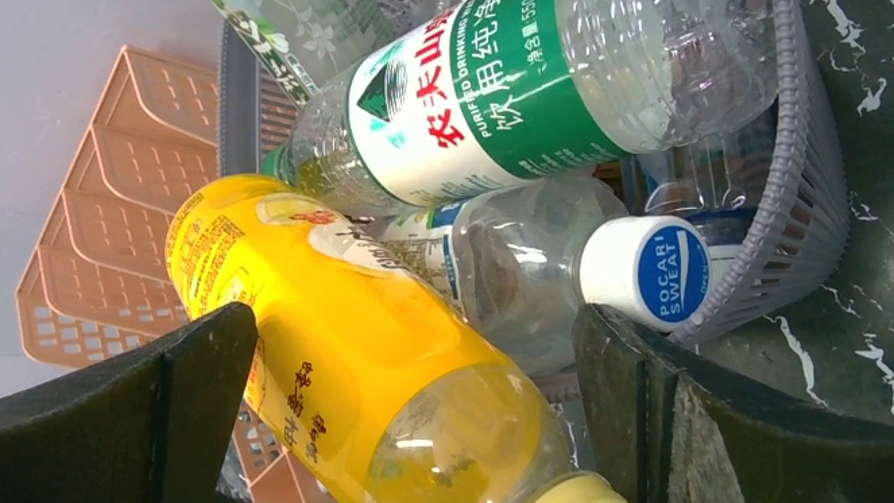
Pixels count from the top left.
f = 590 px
Test item: indicate whether the blue label at pixel 673,267 is located left or right of the gripper. right
Find: distance between gripper tips and the yellow-capped bottle at pixel 399,405. In centimetres, please. Leave out the unit. 3.3
What forward distance along the gripper's axis separates the fingertips from the blue label at pixel 673,267 in centimetres? Leave out the unit. 0.7
